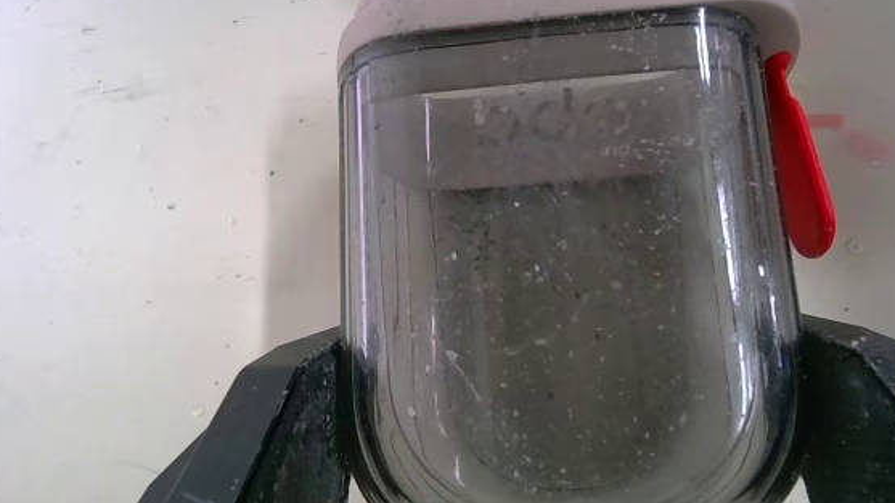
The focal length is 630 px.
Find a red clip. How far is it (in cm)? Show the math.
Position in the image: (809, 208)
Edges: (777, 55), (817, 255)
Apparent size = sqrt((817 - 777)^2 + (255 - 55)^2) = 204 px
Actual size ≈ 3.2 cm
Depth = focal length * actual size / apparent size = 630 * 3.2 / 204 = 9.9 cm
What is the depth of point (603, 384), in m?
0.085
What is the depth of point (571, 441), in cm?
8.4
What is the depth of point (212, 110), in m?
0.141
